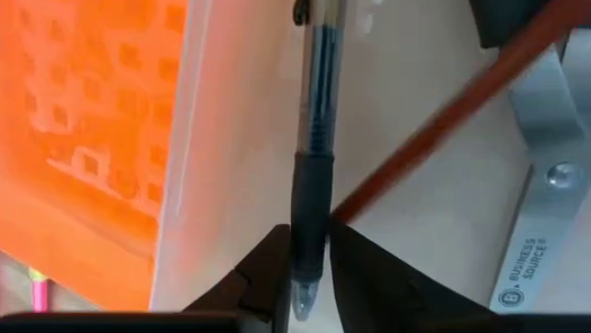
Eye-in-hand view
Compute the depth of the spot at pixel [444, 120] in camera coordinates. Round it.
~10 centimeters
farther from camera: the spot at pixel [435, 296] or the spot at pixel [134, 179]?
the spot at pixel [134, 179]
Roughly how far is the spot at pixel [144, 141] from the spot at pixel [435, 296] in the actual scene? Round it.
~12 centimeters
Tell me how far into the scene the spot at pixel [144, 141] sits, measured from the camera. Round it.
~14 centimeters
